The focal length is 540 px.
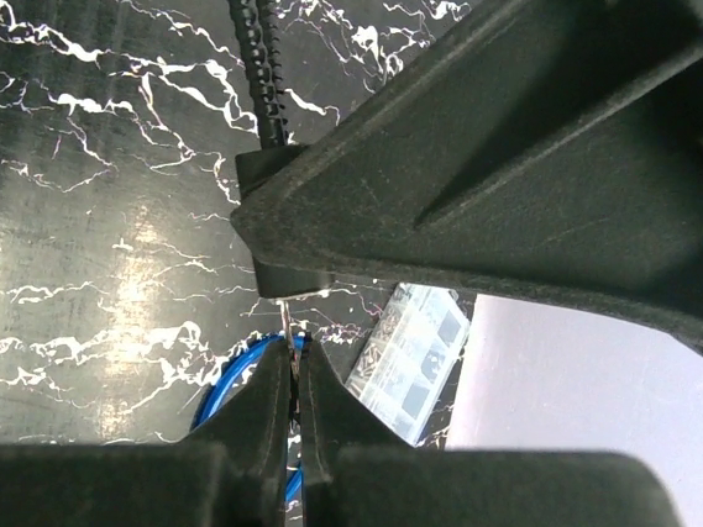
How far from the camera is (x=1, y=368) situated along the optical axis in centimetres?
33.5

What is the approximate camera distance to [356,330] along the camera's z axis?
2.022 ft

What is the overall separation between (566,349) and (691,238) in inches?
28.27

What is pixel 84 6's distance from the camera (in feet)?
1.13

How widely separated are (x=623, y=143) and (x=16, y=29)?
1.178 ft

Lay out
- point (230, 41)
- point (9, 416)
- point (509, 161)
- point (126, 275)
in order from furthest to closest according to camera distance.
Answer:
point (230, 41) > point (126, 275) > point (9, 416) > point (509, 161)

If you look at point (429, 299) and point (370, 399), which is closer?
point (370, 399)

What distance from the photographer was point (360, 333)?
623 mm

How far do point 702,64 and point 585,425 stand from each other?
743mm

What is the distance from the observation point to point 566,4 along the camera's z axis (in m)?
0.09

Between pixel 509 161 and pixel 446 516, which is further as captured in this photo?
pixel 509 161

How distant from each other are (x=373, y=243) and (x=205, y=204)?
36.2 cm

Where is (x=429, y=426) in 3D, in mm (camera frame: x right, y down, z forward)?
(112, 238, 785)

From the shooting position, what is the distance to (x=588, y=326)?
747 mm

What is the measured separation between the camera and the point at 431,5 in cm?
62.8

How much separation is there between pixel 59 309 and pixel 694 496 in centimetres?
71.1

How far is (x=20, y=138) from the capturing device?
32.5 centimetres

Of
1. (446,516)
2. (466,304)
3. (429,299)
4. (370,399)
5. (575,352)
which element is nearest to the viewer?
(446,516)

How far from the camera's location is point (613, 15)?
86mm

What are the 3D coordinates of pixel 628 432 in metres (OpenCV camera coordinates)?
(0.348, 0.215, 0.700)

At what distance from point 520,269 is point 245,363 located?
41.7cm

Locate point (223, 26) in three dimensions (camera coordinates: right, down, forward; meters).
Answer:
(-0.103, -0.190, 0.426)
